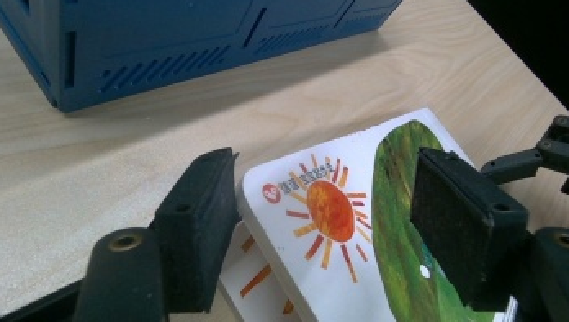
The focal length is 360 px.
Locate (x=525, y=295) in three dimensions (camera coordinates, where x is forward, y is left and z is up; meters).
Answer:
(0.066, -0.045, -0.025)

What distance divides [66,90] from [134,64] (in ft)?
0.08

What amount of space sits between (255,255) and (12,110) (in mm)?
103

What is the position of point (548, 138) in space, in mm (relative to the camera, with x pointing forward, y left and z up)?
(229, -175, 15)

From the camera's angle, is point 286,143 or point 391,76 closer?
point 286,143

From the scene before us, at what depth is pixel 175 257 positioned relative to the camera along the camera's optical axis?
0.07 meters

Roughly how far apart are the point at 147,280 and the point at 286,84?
16.3 cm

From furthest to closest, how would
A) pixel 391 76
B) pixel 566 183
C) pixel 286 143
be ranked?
pixel 391 76, pixel 566 183, pixel 286 143

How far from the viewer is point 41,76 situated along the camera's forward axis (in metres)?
0.13

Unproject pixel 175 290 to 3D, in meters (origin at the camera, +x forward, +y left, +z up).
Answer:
(0.072, 0.022, -0.026)

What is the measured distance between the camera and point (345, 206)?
14.4 centimetres

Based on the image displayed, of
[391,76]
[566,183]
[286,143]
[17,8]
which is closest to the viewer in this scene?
[17,8]

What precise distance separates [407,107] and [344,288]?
0.596ft

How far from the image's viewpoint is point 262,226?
0.342 ft

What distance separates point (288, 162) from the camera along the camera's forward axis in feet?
0.45

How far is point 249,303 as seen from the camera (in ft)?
0.43

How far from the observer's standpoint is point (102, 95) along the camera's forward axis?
5.45 inches

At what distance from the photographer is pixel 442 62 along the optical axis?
0.33 meters

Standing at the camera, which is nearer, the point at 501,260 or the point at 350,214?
the point at 501,260

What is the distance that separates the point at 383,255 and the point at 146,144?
0.342 feet

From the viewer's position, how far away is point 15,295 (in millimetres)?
101

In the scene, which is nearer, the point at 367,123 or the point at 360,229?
the point at 360,229

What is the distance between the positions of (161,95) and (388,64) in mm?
188
